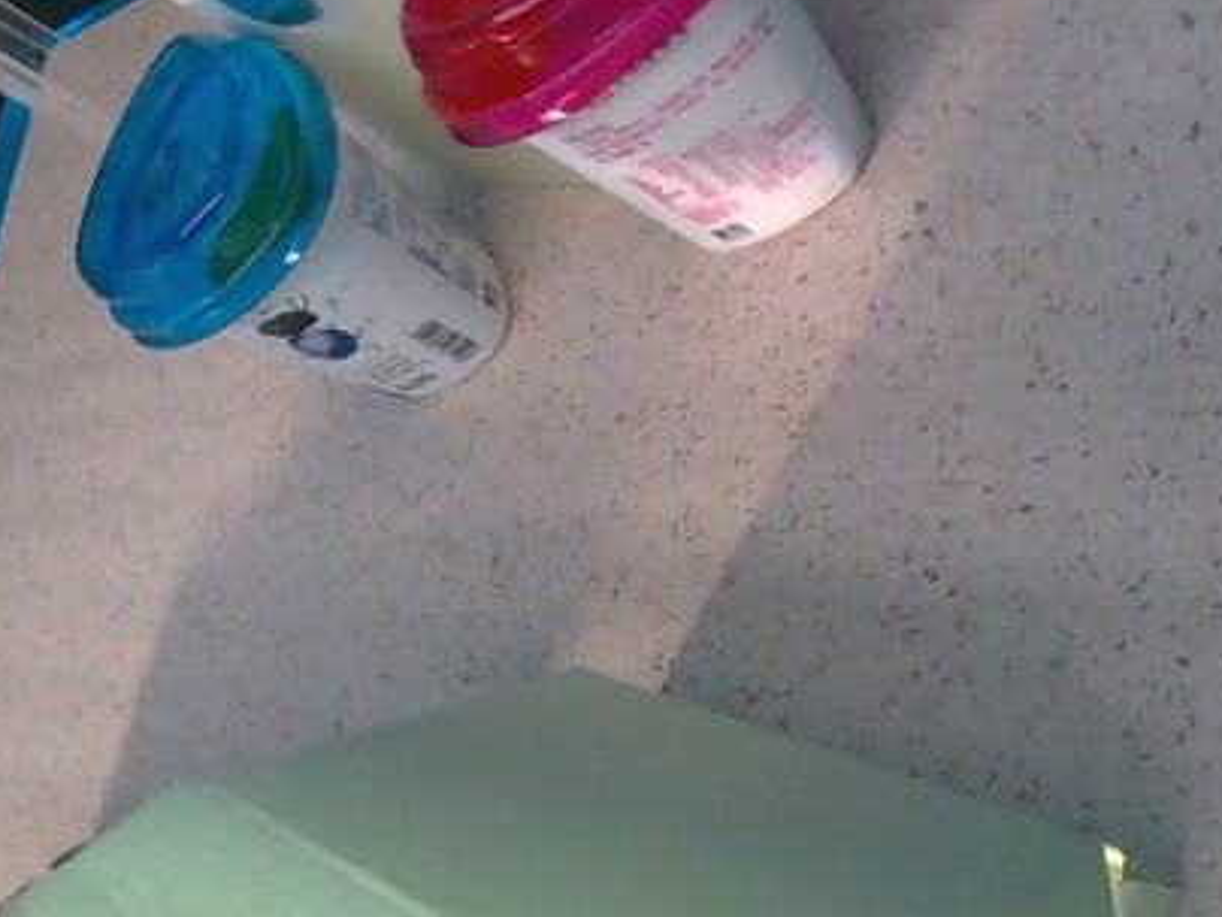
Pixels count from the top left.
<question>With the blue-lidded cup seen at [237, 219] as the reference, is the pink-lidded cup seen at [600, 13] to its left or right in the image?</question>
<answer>right</answer>
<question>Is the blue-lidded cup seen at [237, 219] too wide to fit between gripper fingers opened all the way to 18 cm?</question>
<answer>no</answer>
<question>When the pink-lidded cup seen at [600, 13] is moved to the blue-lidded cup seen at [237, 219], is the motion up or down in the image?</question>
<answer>down</answer>
